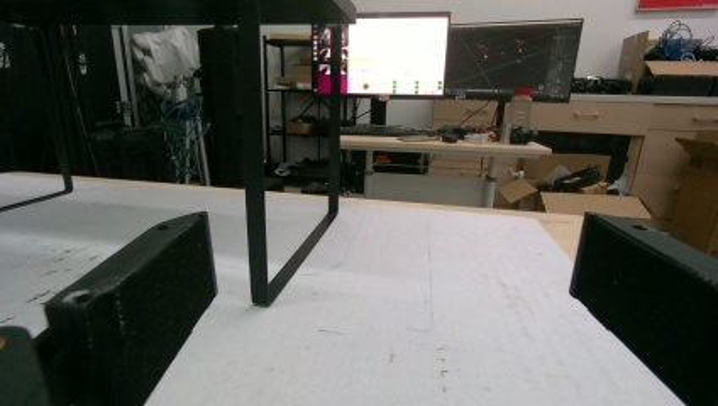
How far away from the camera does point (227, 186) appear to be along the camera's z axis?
2520mm

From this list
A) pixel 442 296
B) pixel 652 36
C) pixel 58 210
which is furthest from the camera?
pixel 652 36

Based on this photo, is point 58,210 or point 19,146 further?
point 19,146

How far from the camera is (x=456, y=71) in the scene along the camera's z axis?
5.302 ft

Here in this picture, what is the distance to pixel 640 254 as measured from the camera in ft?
0.25

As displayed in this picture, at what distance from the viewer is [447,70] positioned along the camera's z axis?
1.63 m

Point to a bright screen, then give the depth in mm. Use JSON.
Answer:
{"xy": [398, 54], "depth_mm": 1597}

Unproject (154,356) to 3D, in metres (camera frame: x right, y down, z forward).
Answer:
(-0.038, 0.029, 0.068)

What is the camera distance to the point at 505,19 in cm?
261.9

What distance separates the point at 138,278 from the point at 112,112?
2.61m

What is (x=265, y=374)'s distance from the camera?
0.596ft

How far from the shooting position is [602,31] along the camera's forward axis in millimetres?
2523

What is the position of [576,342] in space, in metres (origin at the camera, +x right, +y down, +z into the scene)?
(0.127, 0.082, 0.213)

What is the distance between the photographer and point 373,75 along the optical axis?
1640 millimetres

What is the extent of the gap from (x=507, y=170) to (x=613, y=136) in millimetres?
767

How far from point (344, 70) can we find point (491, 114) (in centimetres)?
117.6

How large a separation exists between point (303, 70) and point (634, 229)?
323.4cm

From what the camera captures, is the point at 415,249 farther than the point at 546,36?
No
